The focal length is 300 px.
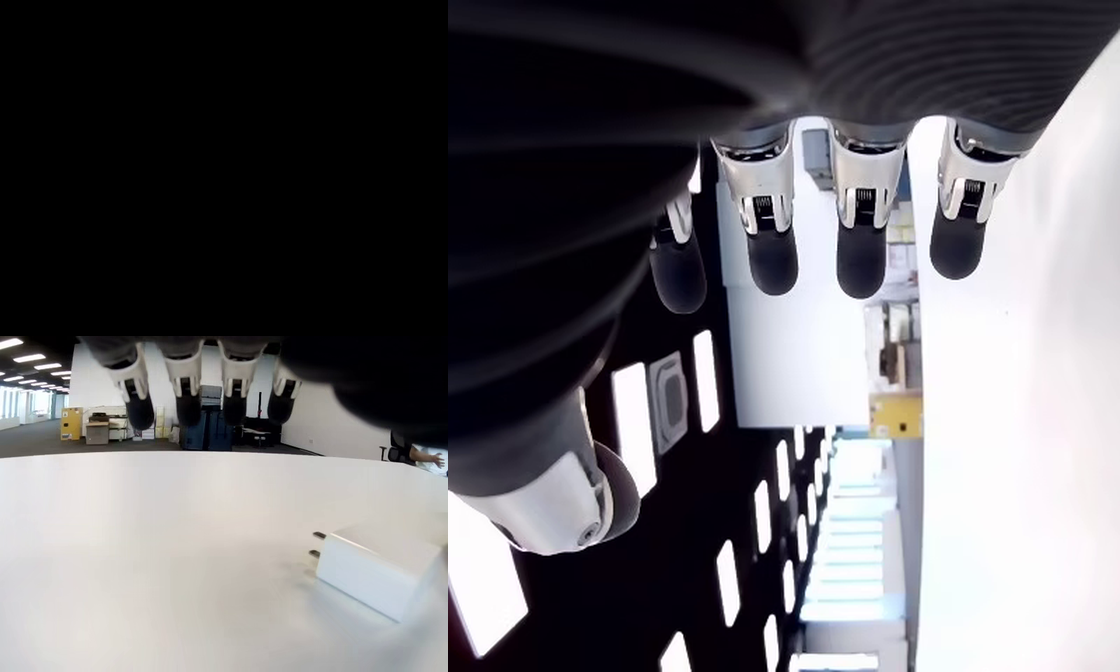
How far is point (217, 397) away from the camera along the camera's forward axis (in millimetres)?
5328

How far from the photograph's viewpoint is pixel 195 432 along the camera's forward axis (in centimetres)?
492.5
